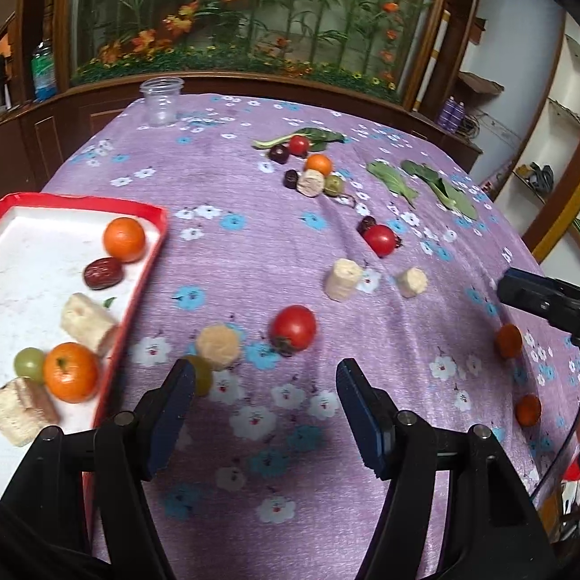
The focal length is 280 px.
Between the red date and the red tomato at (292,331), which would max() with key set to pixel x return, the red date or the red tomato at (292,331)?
The red tomato
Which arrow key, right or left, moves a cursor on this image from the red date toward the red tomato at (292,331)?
Right
